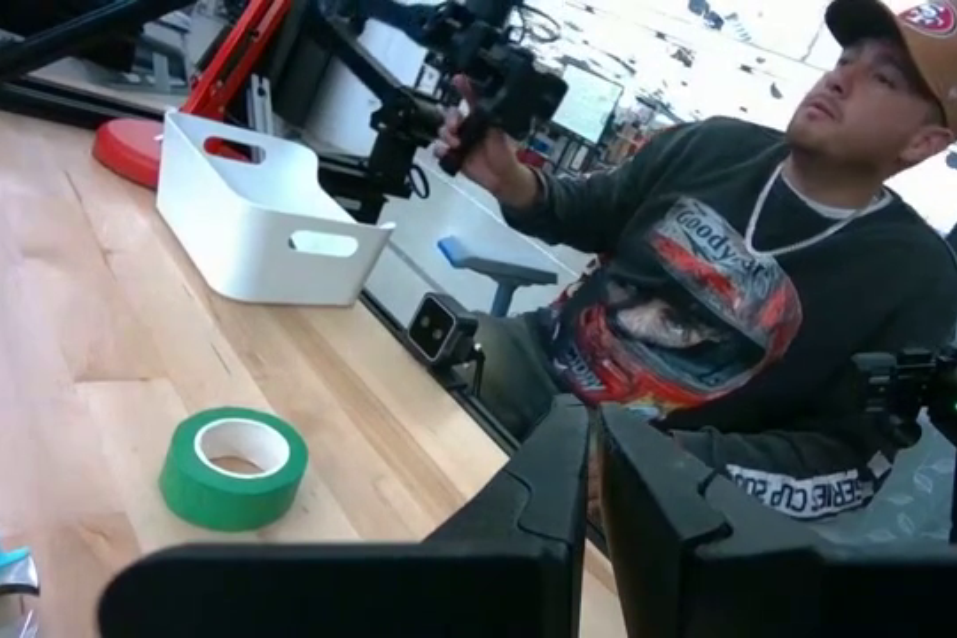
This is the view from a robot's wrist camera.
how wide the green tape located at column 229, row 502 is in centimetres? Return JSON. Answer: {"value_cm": 5.8}
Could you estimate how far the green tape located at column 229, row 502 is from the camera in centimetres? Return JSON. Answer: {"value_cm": 25.3}
